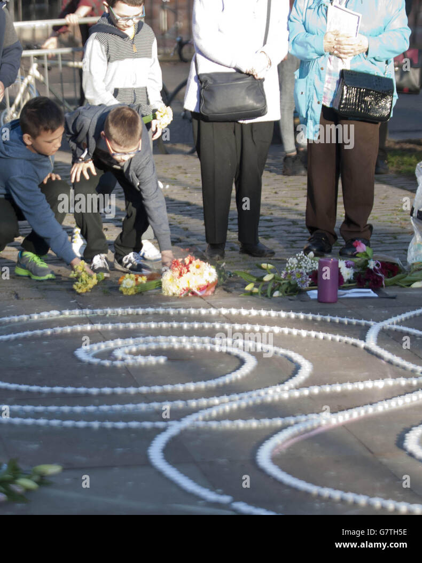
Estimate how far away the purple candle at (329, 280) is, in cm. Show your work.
Opposite edges: (328, 258), (327, 303)
Physical size ≈ 25.2 cm
Apparent size = sqrt((328 - 327)^2 + (303 - 258)^2) = 45 px
Focal length ≈ 1070 px
Distance = focal length * physical size / apparent size = 1070 * 25.2 / 45 = 599.2 cm
